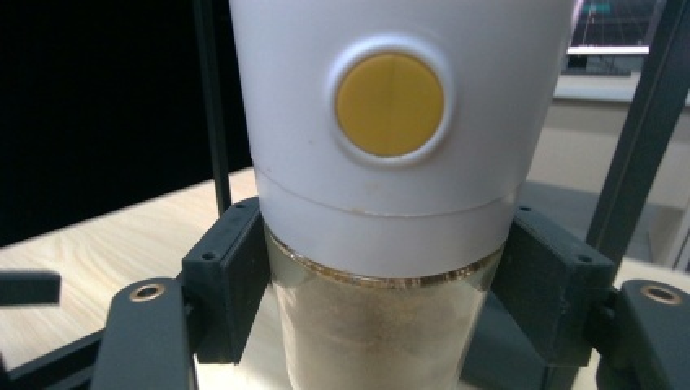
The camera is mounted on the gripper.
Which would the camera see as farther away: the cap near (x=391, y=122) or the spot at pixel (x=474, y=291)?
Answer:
The spot at pixel (x=474, y=291) is further.
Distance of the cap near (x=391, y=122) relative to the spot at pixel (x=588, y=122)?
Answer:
Roughly 127.8 cm in a straight line.
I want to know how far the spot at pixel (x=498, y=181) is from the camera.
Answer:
Roughly 6.0 cm.
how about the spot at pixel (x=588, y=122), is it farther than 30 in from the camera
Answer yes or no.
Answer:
Yes
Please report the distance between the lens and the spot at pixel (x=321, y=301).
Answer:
Roughly 7.1 cm from the viewpoint.
